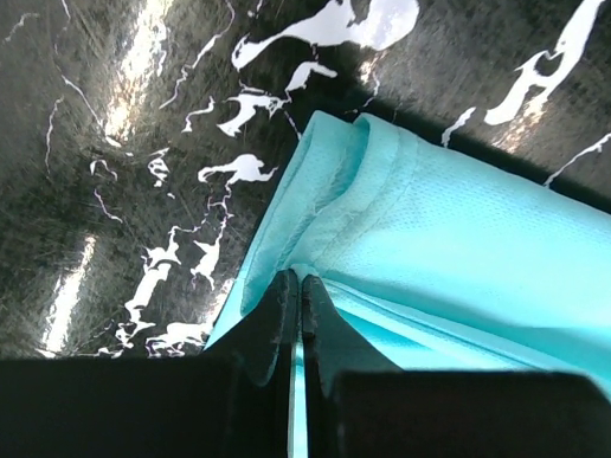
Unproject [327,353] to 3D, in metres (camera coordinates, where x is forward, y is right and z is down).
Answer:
(0.083, 0.004, 0.022)

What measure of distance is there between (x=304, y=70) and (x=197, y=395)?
0.329ft

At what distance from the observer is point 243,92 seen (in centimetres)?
12.7

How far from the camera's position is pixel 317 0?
11.4cm

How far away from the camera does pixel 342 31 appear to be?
119 millimetres

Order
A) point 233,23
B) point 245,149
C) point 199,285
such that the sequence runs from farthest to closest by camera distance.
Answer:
point 199,285 → point 245,149 → point 233,23

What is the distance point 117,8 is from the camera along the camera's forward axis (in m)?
0.114

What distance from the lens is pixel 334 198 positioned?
0.459 feet

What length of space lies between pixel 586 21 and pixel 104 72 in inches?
5.04

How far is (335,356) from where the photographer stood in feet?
0.267

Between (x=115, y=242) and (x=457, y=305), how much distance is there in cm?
12.2

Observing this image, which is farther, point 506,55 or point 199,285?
point 199,285

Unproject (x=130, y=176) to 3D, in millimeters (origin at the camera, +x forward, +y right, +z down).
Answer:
(142, -54, -16)

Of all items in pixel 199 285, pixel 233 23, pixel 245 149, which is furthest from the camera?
pixel 199 285

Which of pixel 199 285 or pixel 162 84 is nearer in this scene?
pixel 162 84

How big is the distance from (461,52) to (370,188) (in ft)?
0.144

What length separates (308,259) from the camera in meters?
0.151

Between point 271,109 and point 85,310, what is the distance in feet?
0.354

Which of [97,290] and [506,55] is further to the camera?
[97,290]

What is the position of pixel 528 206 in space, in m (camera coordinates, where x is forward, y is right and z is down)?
(0.142, 0.069, -0.007)

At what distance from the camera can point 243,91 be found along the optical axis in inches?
5.01

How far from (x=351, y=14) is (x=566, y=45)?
59 millimetres

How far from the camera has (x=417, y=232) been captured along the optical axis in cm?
14.5
